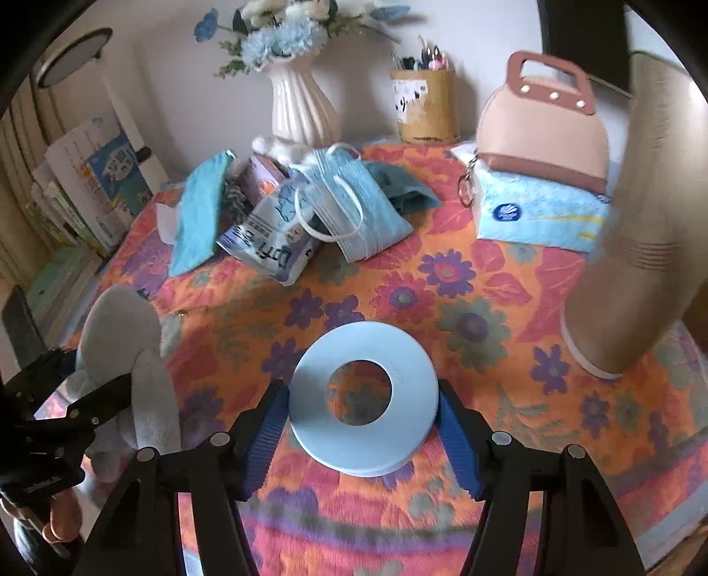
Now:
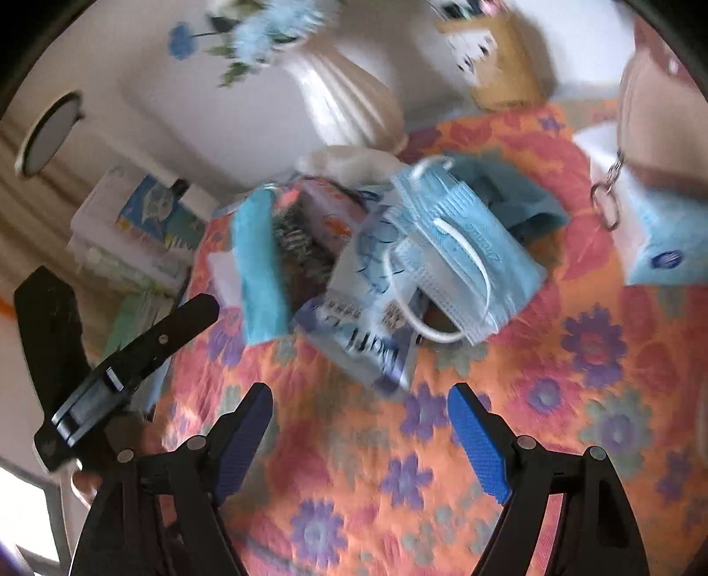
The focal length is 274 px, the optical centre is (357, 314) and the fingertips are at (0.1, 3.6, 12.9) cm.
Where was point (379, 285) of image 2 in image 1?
[288, 217]
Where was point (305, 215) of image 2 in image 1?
[246, 181]
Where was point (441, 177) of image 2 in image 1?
[344, 154]
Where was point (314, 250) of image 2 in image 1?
[245, 206]
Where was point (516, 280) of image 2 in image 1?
[384, 221]
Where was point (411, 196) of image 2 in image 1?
[323, 162]
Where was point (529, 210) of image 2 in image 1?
[406, 189]
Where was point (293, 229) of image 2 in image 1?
[234, 187]
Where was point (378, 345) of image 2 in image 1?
[278, 254]
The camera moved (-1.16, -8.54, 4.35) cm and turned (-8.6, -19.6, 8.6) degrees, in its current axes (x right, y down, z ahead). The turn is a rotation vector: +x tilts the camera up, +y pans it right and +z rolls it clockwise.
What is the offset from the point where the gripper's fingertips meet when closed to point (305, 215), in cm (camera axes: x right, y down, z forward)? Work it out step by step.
Match in image 1: (246, 181)
Lens distortion: too large to triangulate
Depth ≈ 20.5 cm
Right of the camera ≈ -4.1 cm
Down from the camera ≈ -7.8 cm
Offset = (right, down, depth) - fingertips = (-4.1, -7.8, 20.5) - (0.1, 3.6, 12.9) = (-4.2, -11.4, 7.6) cm
Between the fingers? no
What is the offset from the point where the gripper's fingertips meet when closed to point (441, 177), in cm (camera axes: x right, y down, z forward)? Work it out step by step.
Match in image 1: (344, 154)
Lens distortion: too large to triangulate
Depth ≈ 12.4 cm
Right of the camera ≈ 4.3 cm
Down from the camera ≈ -7.1 cm
Offset = (right, down, depth) - fingertips = (4.3, -7.1, 12.4) - (0.1, 3.6, 12.9) = (4.2, -10.7, -0.5) cm
Between the fingers? no
